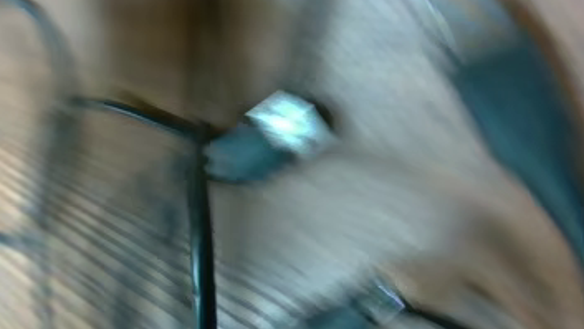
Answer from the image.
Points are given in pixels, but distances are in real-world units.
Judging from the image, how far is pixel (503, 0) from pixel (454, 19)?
9 mm.
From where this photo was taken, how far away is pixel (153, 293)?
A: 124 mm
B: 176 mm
B
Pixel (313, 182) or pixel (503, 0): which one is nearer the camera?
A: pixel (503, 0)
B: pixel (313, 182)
A
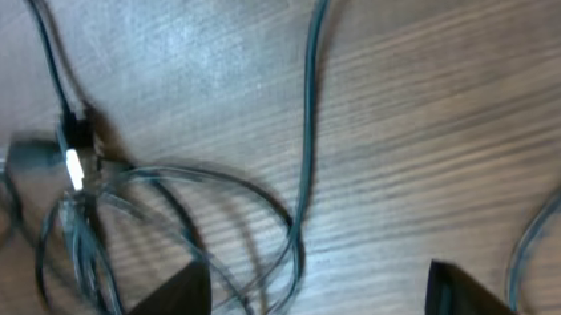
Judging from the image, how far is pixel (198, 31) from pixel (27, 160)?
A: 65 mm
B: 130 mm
B
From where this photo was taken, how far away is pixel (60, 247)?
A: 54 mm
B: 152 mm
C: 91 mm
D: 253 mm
D
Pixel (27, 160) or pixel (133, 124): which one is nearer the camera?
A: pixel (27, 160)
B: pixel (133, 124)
B
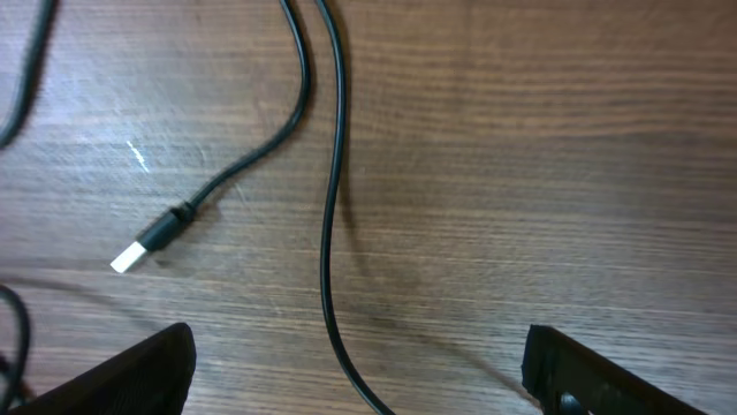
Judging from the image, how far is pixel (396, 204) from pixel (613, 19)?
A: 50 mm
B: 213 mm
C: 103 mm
C
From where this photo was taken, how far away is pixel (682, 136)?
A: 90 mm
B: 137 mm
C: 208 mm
B
